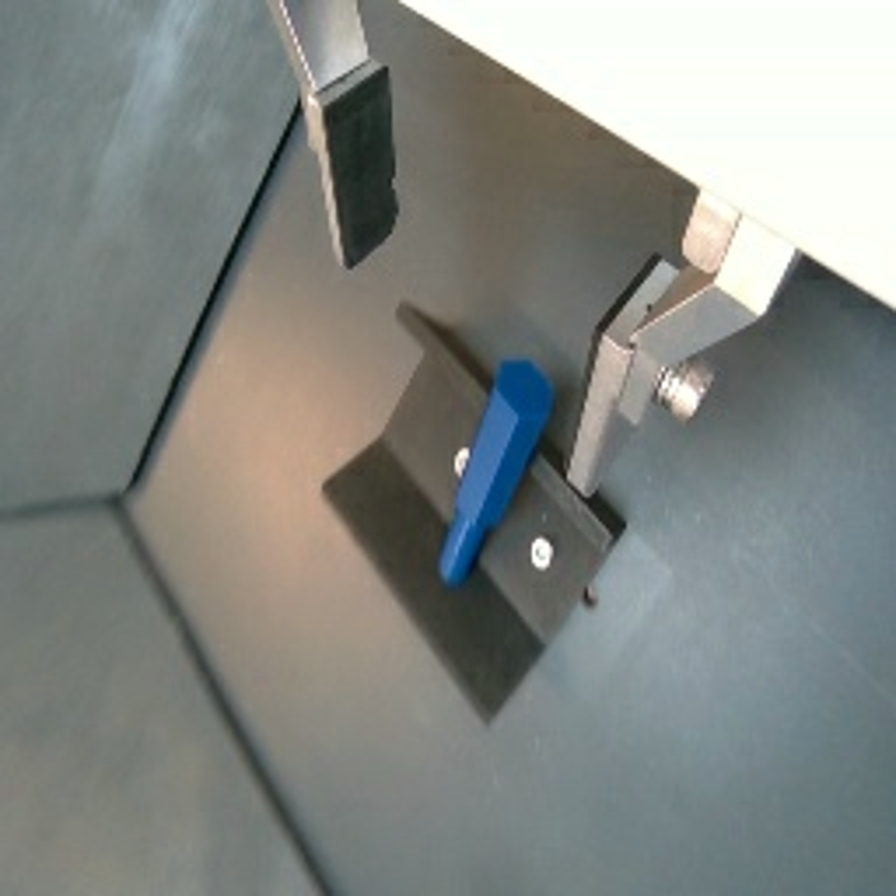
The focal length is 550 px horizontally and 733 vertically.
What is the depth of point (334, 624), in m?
0.319
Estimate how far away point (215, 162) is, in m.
0.332
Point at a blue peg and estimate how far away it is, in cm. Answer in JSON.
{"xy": [519, 407], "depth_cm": 18.7}
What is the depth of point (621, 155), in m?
0.256
